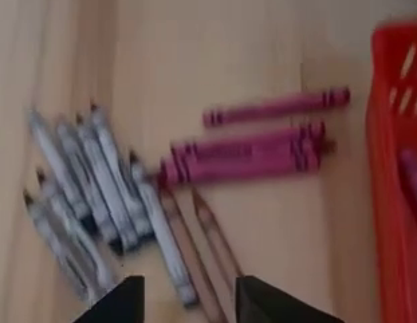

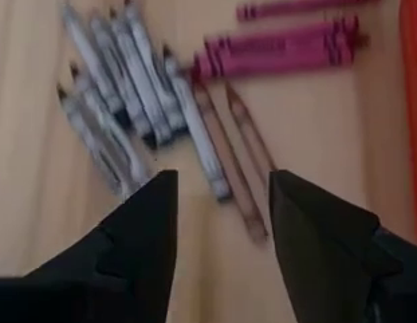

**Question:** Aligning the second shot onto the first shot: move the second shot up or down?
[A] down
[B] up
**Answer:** A

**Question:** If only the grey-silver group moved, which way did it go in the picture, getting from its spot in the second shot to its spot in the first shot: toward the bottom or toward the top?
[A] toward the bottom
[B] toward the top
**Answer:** A

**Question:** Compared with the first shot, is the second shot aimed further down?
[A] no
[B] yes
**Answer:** B

